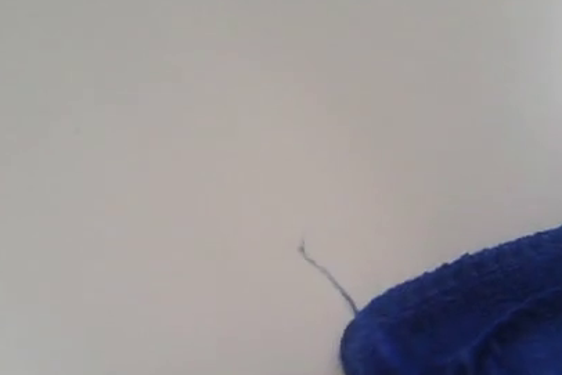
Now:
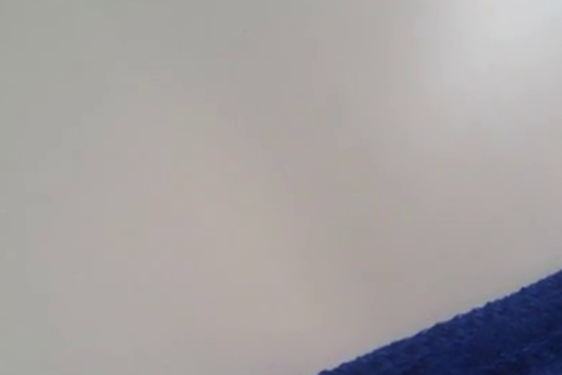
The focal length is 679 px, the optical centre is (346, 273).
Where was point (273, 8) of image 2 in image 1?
out of view
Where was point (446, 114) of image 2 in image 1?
out of view
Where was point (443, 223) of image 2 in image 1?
out of view
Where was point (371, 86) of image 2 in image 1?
[515, 3]
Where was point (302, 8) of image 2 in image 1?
out of view
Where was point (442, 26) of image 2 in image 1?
out of view
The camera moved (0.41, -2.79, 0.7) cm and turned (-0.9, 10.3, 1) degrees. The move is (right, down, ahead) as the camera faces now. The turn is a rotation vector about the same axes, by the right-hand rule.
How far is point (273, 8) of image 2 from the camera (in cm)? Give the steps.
Same point in image 1: out of view, so can't triangulate
Estimated depth ≈ 20.1 cm
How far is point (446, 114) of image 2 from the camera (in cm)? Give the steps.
Same point in image 1: out of view, so can't triangulate
Estimated depth ≈ 19.2 cm
